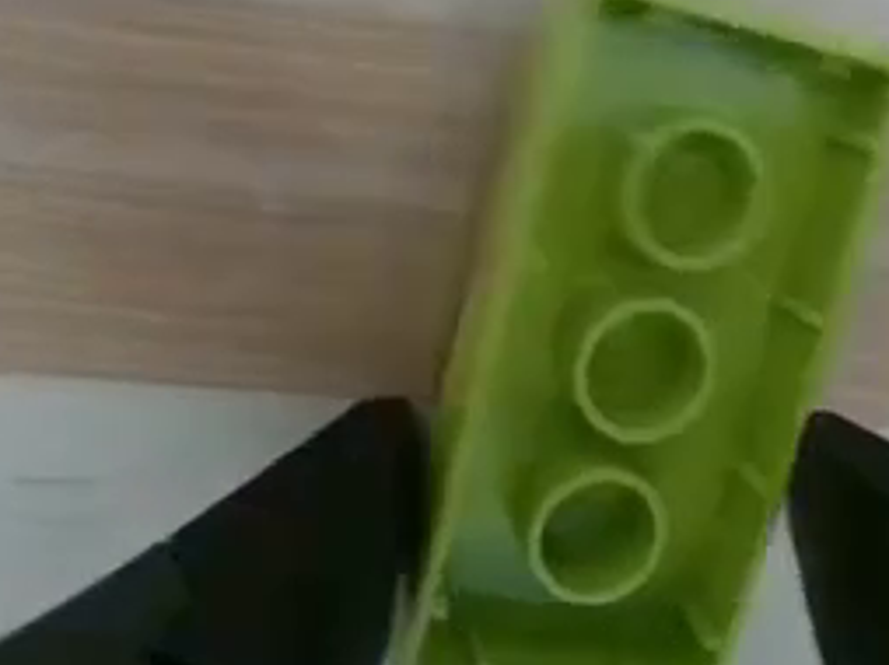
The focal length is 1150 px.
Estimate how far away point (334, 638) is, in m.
0.080
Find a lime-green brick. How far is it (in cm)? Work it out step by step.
Pixel: (708, 117)
Endpoints: (466, 310), (810, 407)
Span in pixels = √((810 - 466)² + (407 - 310)²) = 357 px
Actual span ≈ 3.0 cm
Depth = focal length × actual span / span in pixels = 1150 × 3.0 / 357 = 9.7 cm
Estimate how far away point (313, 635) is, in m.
0.074
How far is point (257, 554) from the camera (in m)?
0.074
